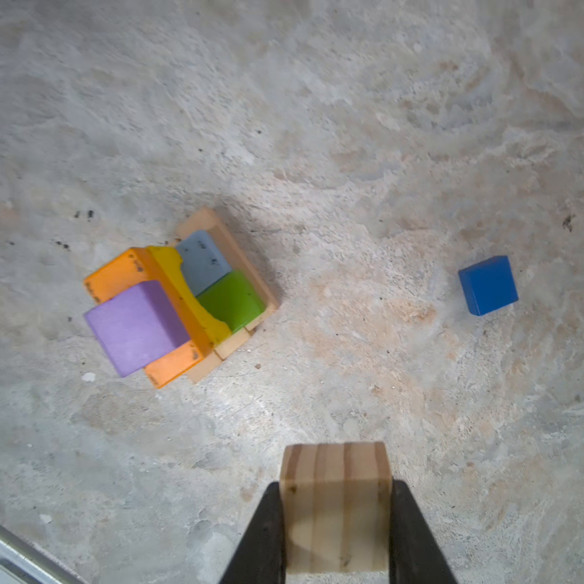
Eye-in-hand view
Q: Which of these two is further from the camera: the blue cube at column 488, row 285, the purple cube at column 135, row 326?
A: blue cube
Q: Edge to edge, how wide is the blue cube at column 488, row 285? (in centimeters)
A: 3.3
